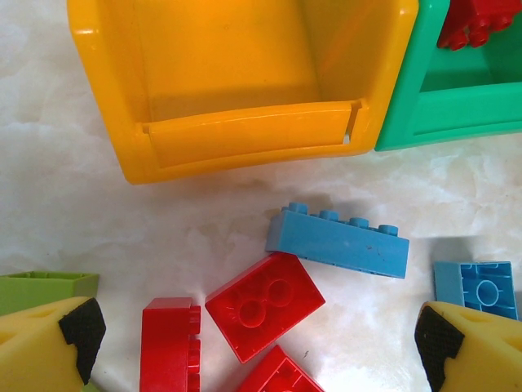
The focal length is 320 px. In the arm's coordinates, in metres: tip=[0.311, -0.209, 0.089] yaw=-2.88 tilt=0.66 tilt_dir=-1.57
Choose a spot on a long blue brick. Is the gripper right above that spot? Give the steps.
Long blue brick: at (338, 241)
Going straight down, the gripper lands at: (234, 294)
Error right in the image ≈ 0.046 m
Error up in the image ≈ 0.024 m
Image right, in the arm's axes = (cos(yaw), sin(yaw)) = (cos(-2.88), sin(-2.88)) = (-0.966, -0.259)
Image up, in the arm's axes = (-sin(yaw), cos(yaw)) = (0.259, -0.966)
Move = error right × image right + error up × image up = 0.046 × (-0.966, -0.259) + 0.024 × (0.259, -0.966) = (-0.038, -0.035) m
Goal = tip + move = (0.311, -0.209) + (-0.038, -0.035) = (0.273, -0.244) m
Length of the move = √((-0.038)² + (-0.035)²) = 0.052 m
Lined up (within 0.02 m)? 0.052 ≥ 0.02, so no
